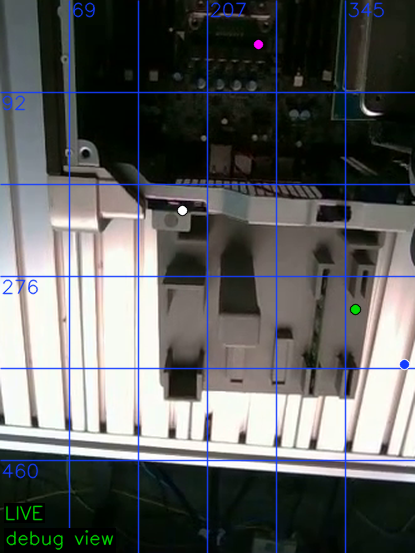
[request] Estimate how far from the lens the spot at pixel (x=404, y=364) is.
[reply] About 18.4 inches.
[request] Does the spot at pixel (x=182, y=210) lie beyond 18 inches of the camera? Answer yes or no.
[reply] No.
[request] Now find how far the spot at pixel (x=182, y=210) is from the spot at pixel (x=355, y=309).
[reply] Estimated: 8.1 inches.
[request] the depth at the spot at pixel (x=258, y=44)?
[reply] Maybe 12.9 inches.
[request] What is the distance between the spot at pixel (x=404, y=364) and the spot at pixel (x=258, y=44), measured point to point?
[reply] The distance is about 12.3 inches.
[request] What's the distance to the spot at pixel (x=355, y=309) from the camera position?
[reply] 16.5 inches.
